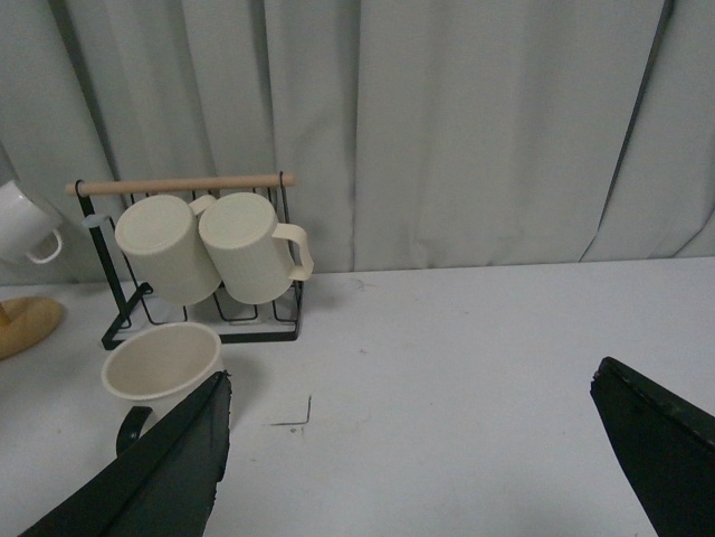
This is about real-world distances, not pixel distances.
[INFO] line length the spot at pixel (x=574, y=157) to the spot at pixel (x=380, y=397): 0.368 metres.
[INFO] direct distance the spot at pixel (x=638, y=276)–the spot at pixel (x=384, y=77): 0.441 metres.
[INFO] the spot at pixel (x=186, y=22) range from camera: 0.430 metres.
[INFO] distance the spot at pixel (x=429, y=311) to the spot at pixel (x=186, y=22): 0.408 metres.
